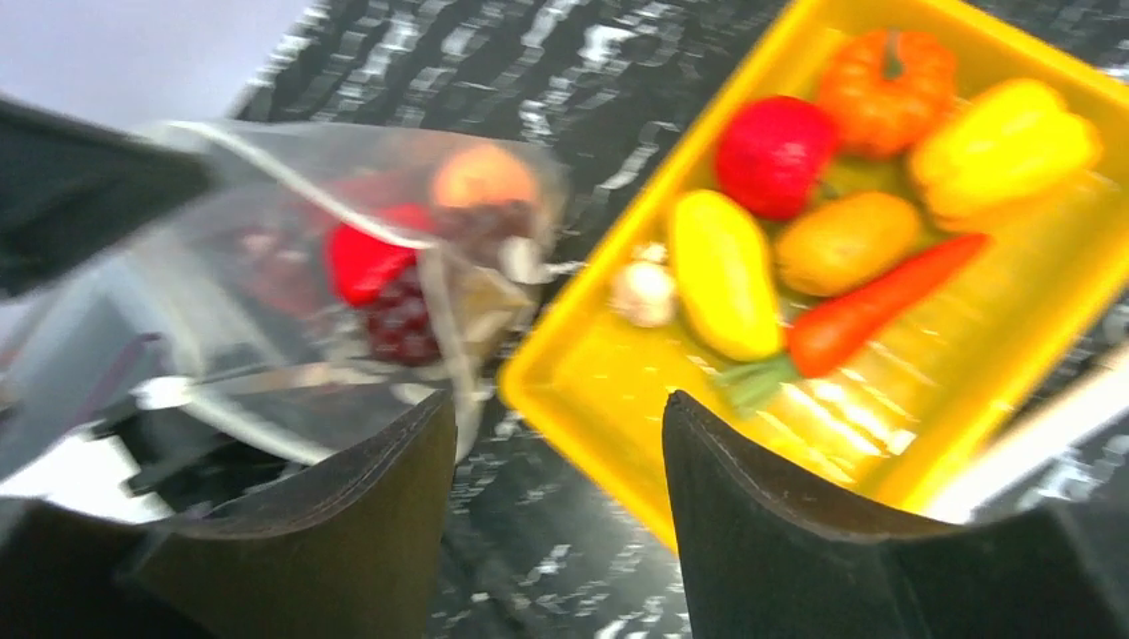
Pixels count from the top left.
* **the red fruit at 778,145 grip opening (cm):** 7
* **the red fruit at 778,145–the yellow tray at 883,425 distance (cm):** 20
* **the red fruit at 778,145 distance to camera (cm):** 35
